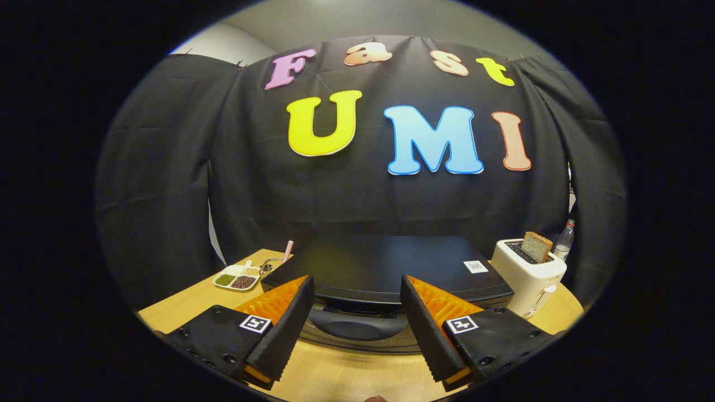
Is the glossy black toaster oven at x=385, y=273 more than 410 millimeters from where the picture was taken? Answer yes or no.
no
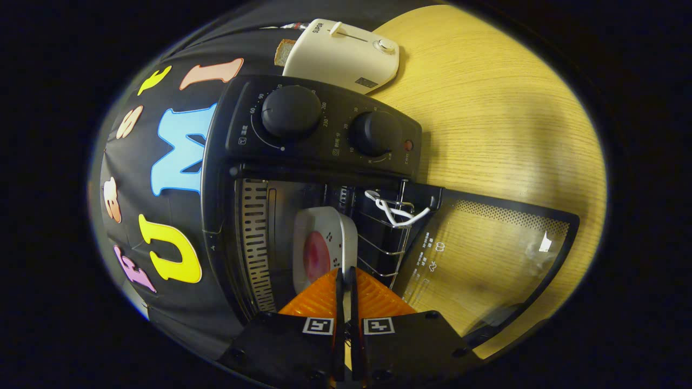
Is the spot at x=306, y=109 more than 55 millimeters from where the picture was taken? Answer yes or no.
yes
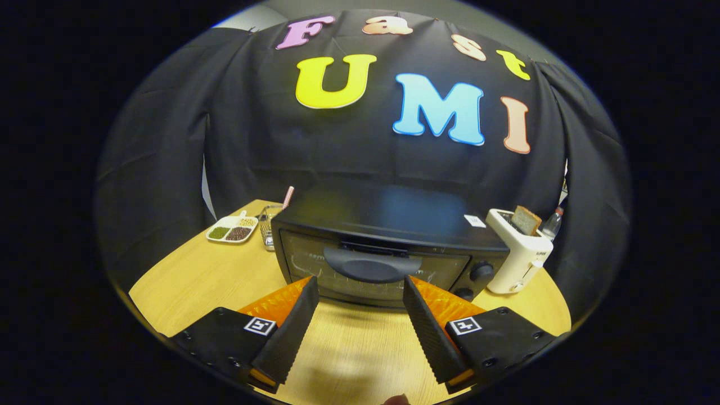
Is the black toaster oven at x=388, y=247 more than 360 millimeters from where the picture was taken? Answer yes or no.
no
